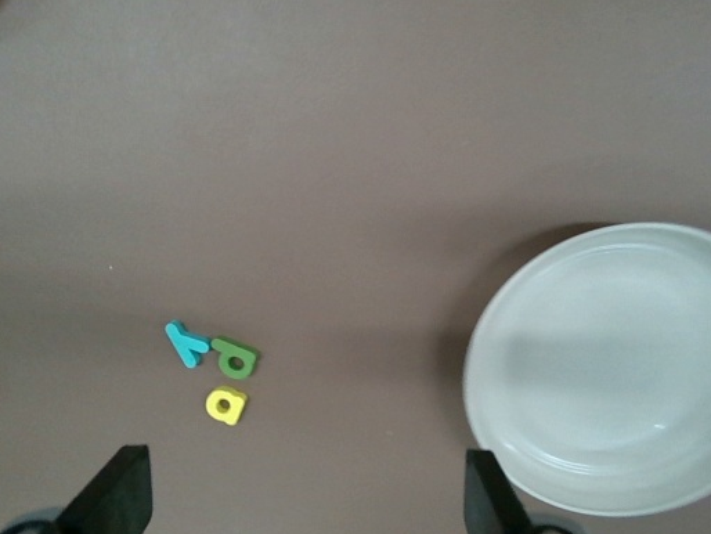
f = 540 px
### Of the round cream-beige plate seen at (x=628, y=368) and the spot at pixel (x=495, y=520), which has the smaller depth?
A) the round cream-beige plate seen at (x=628, y=368) B) the spot at pixel (x=495, y=520)
B) the spot at pixel (x=495, y=520)

### ok so the spot at pixel (x=581, y=75) and the spot at pixel (x=158, y=479), which one is further away from the camera in this shot
A) the spot at pixel (x=158, y=479) B) the spot at pixel (x=581, y=75)
A) the spot at pixel (x=158, y=479)

### the depth at the spot at pixel (x=487, y=338)?
A) 0.34m B) 0.57m C) 0.20m D) 0.95m
A) 0.34m

